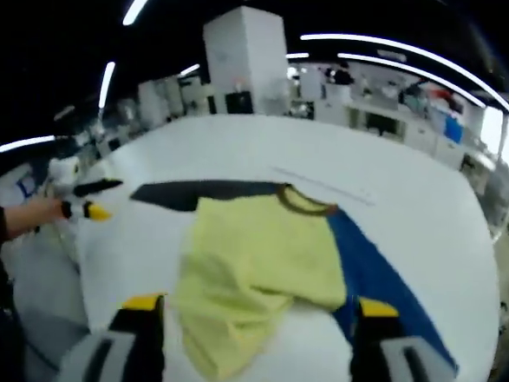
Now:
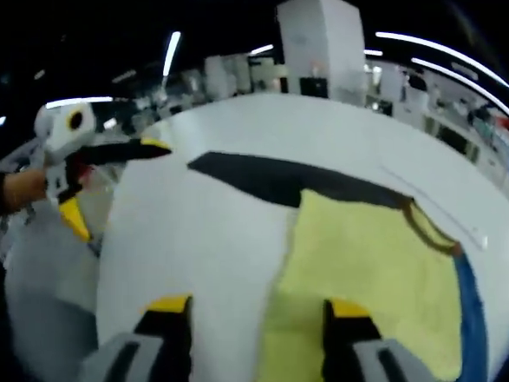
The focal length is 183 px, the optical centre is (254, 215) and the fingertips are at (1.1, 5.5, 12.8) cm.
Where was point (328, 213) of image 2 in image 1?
[214, 210]
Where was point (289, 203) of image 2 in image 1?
[192, 209]
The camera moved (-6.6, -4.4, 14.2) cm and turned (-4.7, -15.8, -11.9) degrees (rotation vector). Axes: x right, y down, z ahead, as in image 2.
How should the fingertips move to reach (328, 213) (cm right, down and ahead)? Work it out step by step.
Same point in image 1: (214, 210)
Lens distortion: too large to triangulate
Depth ≈ 23.8 cm
Right of the camera ≈ 10.1 cm
Down from the camera ≈ -0.3 cm
Offset = (right, down, depth) − fingertips = (10.1, -0.3, 23.8) − (1.1, 5.5, 12.8) = (9.0, -5.8, 11.0) cm
Would closing now pinch that exact spot? no
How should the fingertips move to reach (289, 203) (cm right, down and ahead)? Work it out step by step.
Same point in image 1: (192, 209)
Lens distortion: too large to triangulate
Depth ≈ 26.4 cm
Right of the camera = (x − centre x) × depth ÷ focal length = (289 − 254) × 26.4 ÷ 183 = 5.0 cm
Down from the camera = (y − centre y) × depth ÷ focal length = (203 − 215) × 26.4 ÷ 183 = -1.7 cm
Offset = (right, down, depth) − fingertips = (5.0, -1.7, 26.4) − (1.1, 5.5, 12.8) = (3.9, -7.2, 13.6) cm
Would closing now pinch that exact spot? no
